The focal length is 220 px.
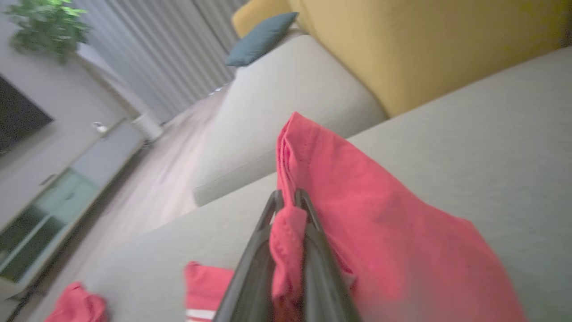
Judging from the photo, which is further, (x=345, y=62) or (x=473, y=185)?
(x=345, y=62)

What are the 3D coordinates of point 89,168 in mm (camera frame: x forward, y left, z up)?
(2082, 1913, 98)

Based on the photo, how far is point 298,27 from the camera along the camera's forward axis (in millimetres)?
1596

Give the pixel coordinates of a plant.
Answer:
(44, 27)

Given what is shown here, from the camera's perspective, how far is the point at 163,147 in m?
2.617

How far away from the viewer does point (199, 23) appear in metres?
2.989

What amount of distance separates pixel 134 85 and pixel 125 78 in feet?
0.483

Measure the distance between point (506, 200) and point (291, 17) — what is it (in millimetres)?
1605

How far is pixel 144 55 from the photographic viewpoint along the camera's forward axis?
10.527 feet

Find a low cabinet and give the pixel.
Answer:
[67,188]

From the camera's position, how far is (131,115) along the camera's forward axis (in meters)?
3.022

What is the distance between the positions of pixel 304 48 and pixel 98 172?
2333mm

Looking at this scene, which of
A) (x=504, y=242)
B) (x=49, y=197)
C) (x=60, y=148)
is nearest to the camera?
(x=504, y=242)

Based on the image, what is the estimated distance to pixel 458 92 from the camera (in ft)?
1.018

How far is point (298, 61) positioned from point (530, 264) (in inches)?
34.98

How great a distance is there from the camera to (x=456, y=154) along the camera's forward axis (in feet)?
0.736

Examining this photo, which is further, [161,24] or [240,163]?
[161,24]

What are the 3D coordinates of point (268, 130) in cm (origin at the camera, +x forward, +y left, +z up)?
(55.9, 4.5, 12.3)

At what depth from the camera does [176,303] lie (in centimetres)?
27.2
